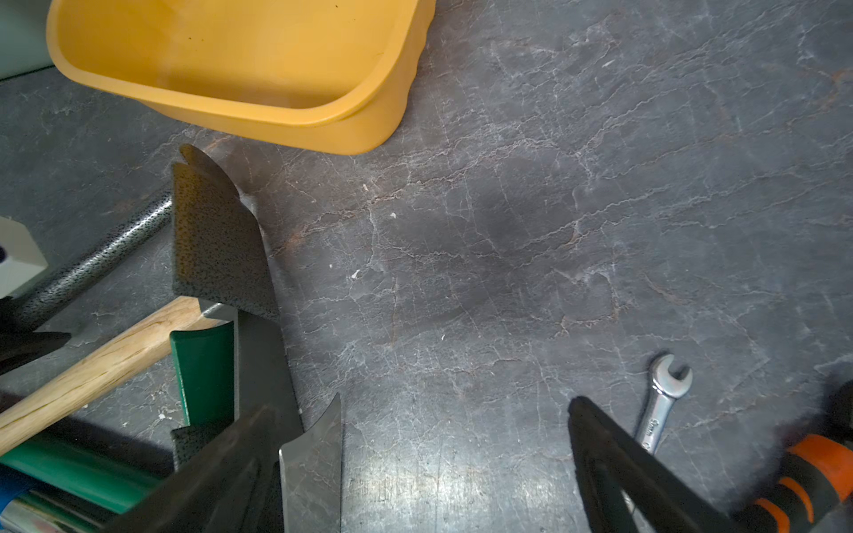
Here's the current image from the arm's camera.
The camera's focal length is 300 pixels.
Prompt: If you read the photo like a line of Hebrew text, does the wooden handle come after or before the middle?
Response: after

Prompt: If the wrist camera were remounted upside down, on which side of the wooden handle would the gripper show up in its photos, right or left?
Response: left

